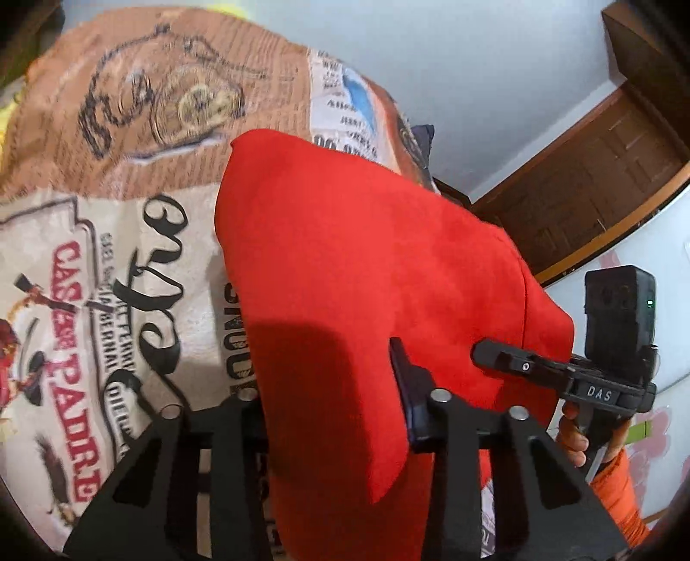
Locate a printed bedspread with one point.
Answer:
[86,267]

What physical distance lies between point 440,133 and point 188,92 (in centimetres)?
151.3

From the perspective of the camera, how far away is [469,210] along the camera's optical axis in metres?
1.92

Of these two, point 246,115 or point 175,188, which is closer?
point 175,188

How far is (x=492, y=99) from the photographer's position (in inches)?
42.65

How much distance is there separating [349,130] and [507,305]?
11.47 inches

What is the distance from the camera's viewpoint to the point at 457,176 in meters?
1.74

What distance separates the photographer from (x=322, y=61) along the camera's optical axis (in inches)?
15.22

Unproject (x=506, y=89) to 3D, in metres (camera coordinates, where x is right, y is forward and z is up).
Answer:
(0.936, 1.004, 1.084)

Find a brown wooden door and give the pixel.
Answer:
(603, 172)

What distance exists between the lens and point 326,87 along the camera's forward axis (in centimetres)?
34.7

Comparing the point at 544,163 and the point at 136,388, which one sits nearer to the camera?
the point at 136,388

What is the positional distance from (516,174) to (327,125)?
1.89 m

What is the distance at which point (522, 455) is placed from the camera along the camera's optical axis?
4.4cm

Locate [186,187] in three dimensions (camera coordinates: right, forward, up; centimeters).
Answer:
(-15.9, 22.1, 9.1)

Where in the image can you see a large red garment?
(345,267)

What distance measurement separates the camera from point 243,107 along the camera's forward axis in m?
0.28

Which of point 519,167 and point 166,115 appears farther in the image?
point 519,167

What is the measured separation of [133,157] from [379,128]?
357 mm

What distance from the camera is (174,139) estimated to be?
231 millimetres
